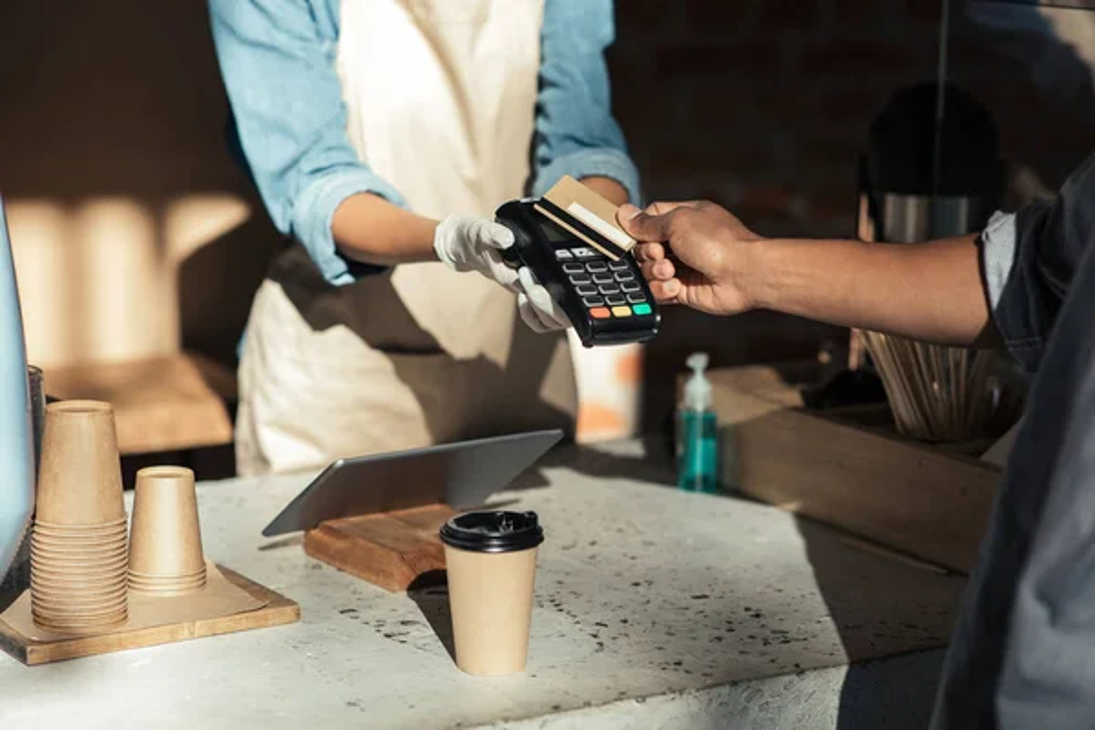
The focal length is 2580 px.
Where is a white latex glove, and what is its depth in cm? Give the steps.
Position in the image: (490, 263)
Edge pixels: (444, 219), (566, 327)
Size in pixels = √((566 - 444)² + (327 - 219)²) = 163 px
Physical size ≈ 15.6 cm
Depth = focal length · physical size / size in pixels = 2580 · 15.6 / 163 = 246.9 cm
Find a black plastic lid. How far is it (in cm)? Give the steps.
Position in the image: (493, 531)
Edge pixels: (442, 531), (542, 531)
Size in pixels = 542 - 442 = 100 px
Physical size ≈ 8.4 cm
Depth = focal length · physical size / size in pixels = 2580 · 8.4 / 100 = 216.7 cm
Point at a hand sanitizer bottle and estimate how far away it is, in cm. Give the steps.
Position in the image: (698, 431)
Edge pixels: (698, 353), (699, 490)
Size in pixels = √((699 - 698)² + (490 - 353)²) = 137 px
Physical size ≈ 14.9 cm
Depth = focal length · physical size / size in pixels = 2580 · 14.9 / 137 = 280.6 cm
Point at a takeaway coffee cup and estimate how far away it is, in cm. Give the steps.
Position in the image: (491, 588)
Edge pixels: (490, 674), (493, 511)
Size in pixels = √((493 - 490)² + (674 - 511)²) = 163 px
Physical size ≈ 13.6 cm
Depth = focal length · physical size / size in pixels = 2580 · 13.6 / 163 = 215.3 cm
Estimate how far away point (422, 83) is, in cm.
298.7
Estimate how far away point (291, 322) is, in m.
3.019
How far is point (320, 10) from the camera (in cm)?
283.9
